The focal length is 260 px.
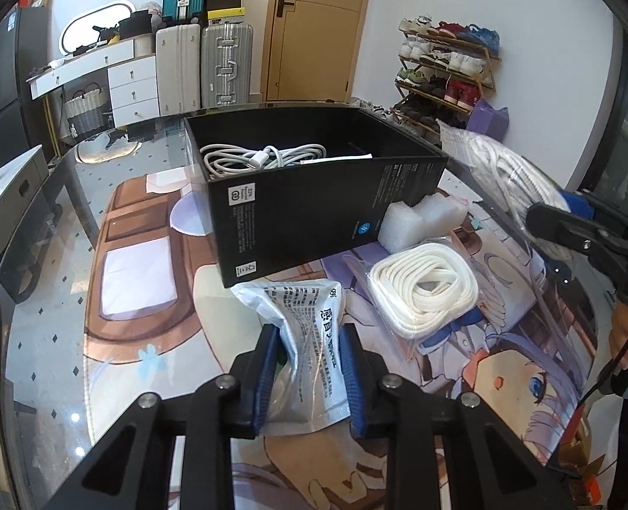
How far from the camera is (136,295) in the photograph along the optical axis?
13.9 centimetres

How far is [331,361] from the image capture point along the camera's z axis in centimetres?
11.9

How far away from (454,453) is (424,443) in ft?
0.06

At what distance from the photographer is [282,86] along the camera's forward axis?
2.05 m

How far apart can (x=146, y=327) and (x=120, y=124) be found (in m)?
1.95

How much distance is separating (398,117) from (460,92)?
61.8 cm

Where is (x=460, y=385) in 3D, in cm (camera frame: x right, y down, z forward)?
(8.8, 7.7, 12.6)

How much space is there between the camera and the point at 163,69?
3.835ft

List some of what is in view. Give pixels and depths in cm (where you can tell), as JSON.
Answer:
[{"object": "cartoon-print mat", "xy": [503, 364], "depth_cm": 13.7}, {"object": "silver printed foil pouch", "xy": [298, 303], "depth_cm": 13.1}, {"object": "black open box", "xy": [311, 202], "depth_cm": 13.7}, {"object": "white charging cable", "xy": [260, 156]}]

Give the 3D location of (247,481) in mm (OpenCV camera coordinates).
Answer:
(-29, 100, 81)

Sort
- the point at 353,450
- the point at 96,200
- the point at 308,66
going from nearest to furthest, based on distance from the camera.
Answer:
the point at 353,450, the point at 96,200, the point at 308,66

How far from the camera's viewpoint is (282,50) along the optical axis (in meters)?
1.78

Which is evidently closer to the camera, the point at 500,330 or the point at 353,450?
the point at 353,450

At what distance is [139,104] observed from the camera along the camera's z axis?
1.27 m

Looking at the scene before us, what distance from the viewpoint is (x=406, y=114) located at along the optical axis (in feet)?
5.05

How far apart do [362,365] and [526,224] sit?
0.11 m

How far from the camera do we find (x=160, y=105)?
4.405 feet

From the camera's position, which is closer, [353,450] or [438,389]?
[353,450]
